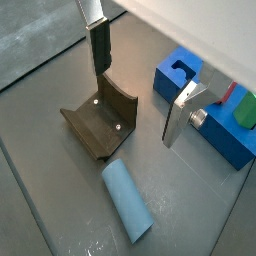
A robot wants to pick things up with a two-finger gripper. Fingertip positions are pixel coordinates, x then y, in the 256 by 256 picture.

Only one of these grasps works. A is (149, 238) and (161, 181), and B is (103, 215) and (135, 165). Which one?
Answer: B

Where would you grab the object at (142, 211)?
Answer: [[110, 213], [141, 186]]

